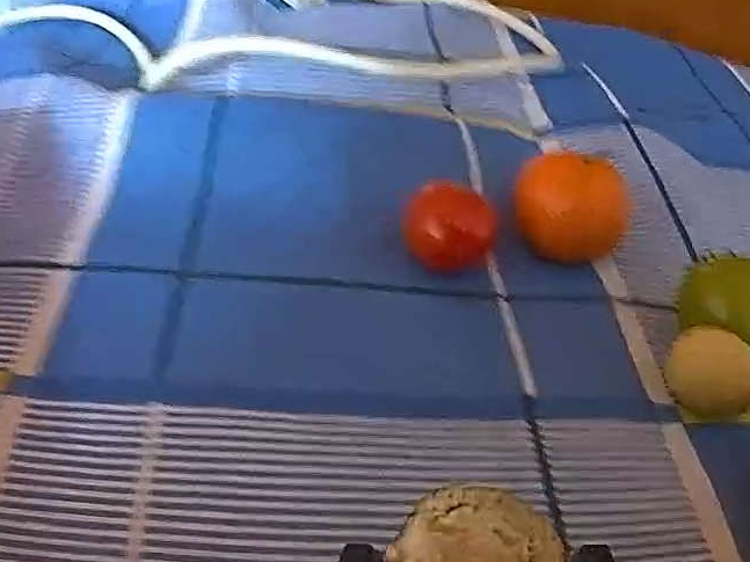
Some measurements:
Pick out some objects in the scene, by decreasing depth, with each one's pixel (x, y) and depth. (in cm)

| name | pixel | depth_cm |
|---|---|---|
| small orange fruit | [570, 207] | 21.9 |
| red cherry tomato | [448, 226] | 20.8 |

